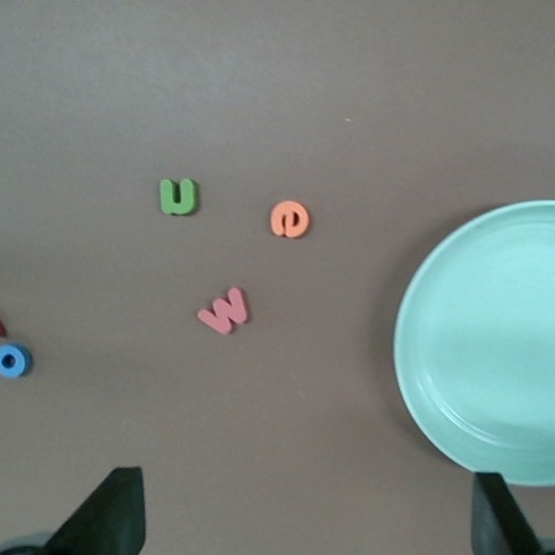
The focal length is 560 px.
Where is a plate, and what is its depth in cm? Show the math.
Position in the image: (544, 332)
Edge pixels: (543, 200), (543, 484)
Size in the image = 484 - 200 = 284 px
True size: about 20.0 cm
Distance = focal length * true size / size in the image = 560 * 20.0 / 284 = 39.4 cm
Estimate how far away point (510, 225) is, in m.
0.380
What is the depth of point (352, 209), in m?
0.395
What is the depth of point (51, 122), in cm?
39.5
